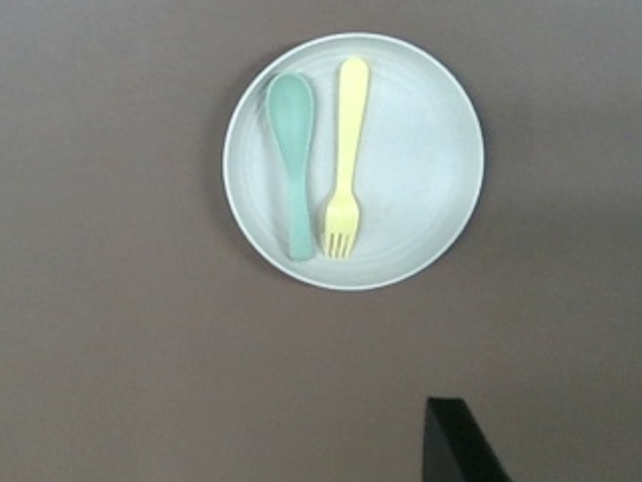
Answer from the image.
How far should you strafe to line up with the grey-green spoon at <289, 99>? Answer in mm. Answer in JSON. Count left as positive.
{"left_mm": -44}

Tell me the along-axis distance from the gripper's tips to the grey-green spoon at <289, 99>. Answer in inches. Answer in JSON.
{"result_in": 17}

